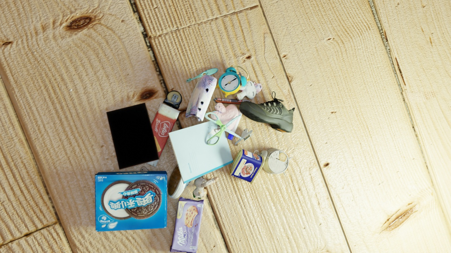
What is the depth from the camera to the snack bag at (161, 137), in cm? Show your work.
Edges: (172, 107), (147, 163)
Actual size across the view ~ 22.4 cm
Apparent size = sqrt((172 - 147)**2 + (163 - 107)**2) = 61 px
Focal length ~ 320 px
Distance from the camera = focal length * actual size / apparent size = 320 * 22.4 / 61 = 117.5 cm
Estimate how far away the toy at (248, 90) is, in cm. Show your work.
Edges: (236, 98), (261, 84)
Actual size across the view ~ 11.2 cm
Apparent size = sqrt((261 - 236)**2 + (98 - 84)**2) = 29 px
Distance from the camera = focal length * actual size / apparent size = 320 * 11.2 / 29 = 123.6 cm
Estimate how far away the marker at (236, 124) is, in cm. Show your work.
Edges: (239, 110), (228, 139)
Actual size across the view ~ 11.8 cm
Apparent size = sqrt((239 - 228)**2 + (139 - 110)**2) = 31 px
Distance from the camera = focal length * actual size / apparent size = 320 * 11.8 / 31 = 121.8 cm
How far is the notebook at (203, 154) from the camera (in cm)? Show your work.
Edges: (175, 159), (228, 142)
Actual size across the view ~ 19.9 cm
Apparent size = sqrt((228 - 175)**2 + (159 - 142)**2) = 56 px
Distance from the camera = focal length * actual size / apparent size = 320 * 19.9 / 56 = 113.7 cm
